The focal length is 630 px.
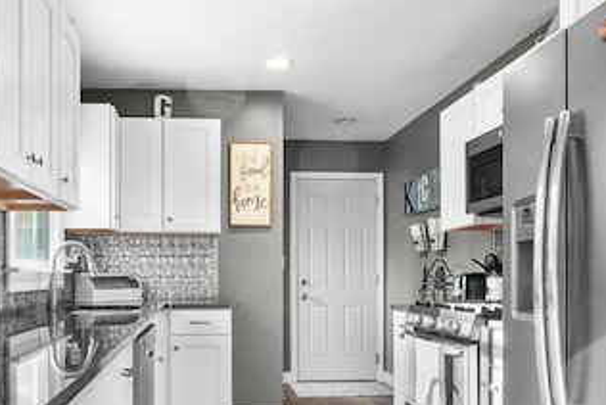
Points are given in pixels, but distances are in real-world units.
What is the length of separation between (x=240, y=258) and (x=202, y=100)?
3.85 feet

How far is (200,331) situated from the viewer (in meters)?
3.81

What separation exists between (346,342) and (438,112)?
7.87ft

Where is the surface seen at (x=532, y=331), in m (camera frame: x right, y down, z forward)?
(0.67, 0.38, 1.89)

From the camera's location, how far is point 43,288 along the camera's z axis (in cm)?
330

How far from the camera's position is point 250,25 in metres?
3.45

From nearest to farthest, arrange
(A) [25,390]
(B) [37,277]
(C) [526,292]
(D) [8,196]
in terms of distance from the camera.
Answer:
(A) [25,390], (C) [526,292], (D) [8,196], (B) [37,277]

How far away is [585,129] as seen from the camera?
170cm

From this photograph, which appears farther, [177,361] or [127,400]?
[177,361]

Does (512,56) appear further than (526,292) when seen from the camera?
Yes

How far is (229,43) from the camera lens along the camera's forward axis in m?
3.70

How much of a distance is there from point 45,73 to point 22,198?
579 mm

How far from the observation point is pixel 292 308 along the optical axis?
242 inches

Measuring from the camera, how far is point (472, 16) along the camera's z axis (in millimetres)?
3481

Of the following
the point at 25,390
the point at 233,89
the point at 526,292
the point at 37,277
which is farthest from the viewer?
the point at 233,89

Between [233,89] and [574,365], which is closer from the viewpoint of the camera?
[574,365]

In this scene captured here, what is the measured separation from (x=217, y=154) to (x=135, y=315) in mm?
1865

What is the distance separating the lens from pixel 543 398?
1658mm

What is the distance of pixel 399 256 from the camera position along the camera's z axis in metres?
5.95

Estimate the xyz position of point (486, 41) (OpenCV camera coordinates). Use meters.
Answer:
(1.03, -0.90, 3.85)

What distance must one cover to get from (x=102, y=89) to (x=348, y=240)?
114 inches

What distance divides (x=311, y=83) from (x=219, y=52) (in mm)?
880

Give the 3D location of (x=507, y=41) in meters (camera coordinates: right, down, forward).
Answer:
(1.14, -0.90, 3.84)
